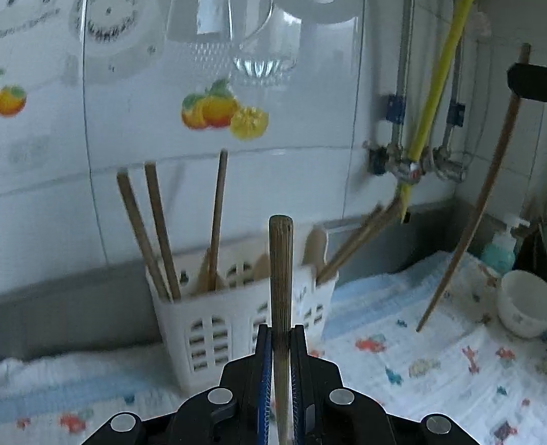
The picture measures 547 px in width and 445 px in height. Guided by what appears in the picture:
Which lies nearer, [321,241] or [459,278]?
[321,241]

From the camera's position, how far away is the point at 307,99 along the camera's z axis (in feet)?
1.183

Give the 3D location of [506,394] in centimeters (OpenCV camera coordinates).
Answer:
(30.0, 21.1, 27.3)

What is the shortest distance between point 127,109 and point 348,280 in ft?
1.300

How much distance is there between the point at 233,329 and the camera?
0.885ft

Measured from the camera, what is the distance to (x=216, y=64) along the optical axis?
0.964 ft

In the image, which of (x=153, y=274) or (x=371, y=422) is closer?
(x=371, y=422)

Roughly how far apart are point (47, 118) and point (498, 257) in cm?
66.6

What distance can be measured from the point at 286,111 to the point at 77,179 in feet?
0.790

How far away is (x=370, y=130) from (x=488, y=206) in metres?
0.327

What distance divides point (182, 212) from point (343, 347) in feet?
0.841

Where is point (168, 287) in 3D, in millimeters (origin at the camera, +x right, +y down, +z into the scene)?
(-83, 50, 234)

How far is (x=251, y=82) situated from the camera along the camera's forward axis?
1.049 ft

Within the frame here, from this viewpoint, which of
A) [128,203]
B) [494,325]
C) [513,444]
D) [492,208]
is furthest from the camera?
[492,208]

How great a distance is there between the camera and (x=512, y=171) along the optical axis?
470mm

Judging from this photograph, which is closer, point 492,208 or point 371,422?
point 371,422

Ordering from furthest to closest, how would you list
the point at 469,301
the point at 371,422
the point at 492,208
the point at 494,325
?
the point at 492,208
the point at 469,301
the point at 494,325
the point at 371,422

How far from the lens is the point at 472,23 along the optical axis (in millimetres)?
401

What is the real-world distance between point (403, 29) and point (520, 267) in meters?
0.473

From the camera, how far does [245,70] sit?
1.020ft

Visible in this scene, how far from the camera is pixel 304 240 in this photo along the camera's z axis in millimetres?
361

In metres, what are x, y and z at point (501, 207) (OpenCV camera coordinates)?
(0.449, -0.043, 0.505)

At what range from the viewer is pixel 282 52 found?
0.322m
